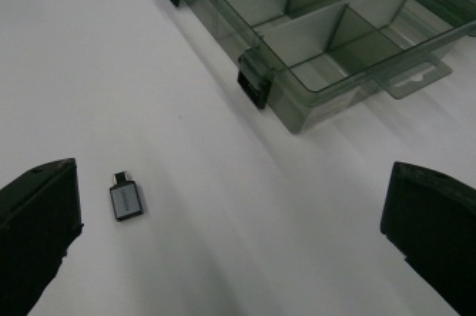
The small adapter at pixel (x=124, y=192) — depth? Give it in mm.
I'd say 165 millimeters.

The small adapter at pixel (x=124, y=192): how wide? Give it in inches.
I'd say 0.6 inches.

